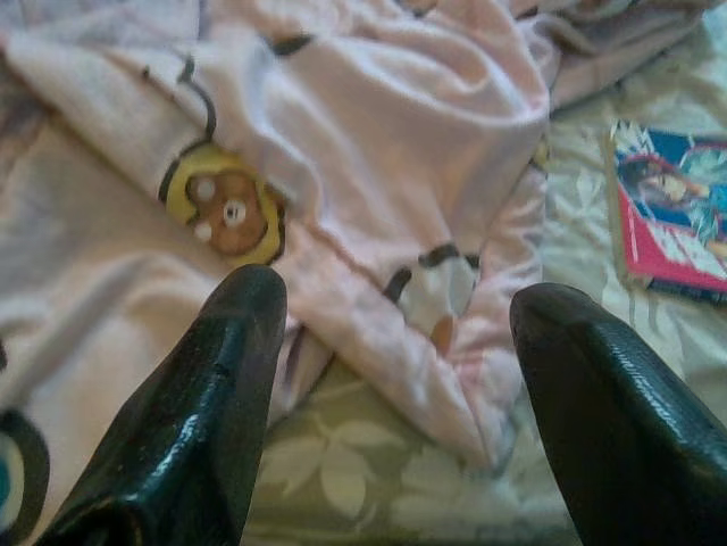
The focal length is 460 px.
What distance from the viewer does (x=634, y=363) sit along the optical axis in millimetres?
65

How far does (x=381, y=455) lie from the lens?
0.863ft

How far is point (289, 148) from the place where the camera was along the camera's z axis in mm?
257

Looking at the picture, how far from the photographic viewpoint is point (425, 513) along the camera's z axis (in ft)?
0.876

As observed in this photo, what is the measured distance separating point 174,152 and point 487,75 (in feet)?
0.635

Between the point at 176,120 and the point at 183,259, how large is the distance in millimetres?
72

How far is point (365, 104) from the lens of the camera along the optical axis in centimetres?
28.2

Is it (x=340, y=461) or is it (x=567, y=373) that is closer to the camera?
(x=567, y=373)

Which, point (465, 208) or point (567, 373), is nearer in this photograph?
point (567, 373)

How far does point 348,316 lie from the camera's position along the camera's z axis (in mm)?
246

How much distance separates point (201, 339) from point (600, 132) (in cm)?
40.6

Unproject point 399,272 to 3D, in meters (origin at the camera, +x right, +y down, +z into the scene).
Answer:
(0.019, 0.002, 0.263)

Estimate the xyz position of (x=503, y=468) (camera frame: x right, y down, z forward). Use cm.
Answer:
(8.0, 11.4, 26.4)

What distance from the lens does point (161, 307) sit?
22.8 cm

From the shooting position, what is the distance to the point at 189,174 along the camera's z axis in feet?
0.787

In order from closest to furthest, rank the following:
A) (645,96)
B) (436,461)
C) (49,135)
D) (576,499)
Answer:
(576,499), (49,135), (436,461), (645,96)

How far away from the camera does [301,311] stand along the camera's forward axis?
244 millimetres

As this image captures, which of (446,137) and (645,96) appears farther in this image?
(645,96)

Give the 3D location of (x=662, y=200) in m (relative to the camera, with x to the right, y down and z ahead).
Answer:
(0.222, -0.051, 0.340)

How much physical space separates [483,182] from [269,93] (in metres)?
0.138

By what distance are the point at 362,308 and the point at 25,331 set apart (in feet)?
0.520

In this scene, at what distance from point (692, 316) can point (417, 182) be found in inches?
7.94

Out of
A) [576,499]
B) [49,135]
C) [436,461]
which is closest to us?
[576,499]
